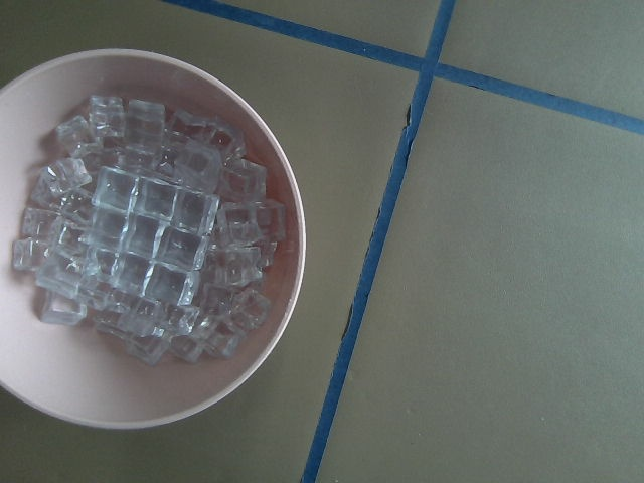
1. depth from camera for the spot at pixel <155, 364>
approx. 304 mm
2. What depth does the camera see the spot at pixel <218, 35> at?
approx. 335 mm
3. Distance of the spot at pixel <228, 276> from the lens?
approx. 291 mm
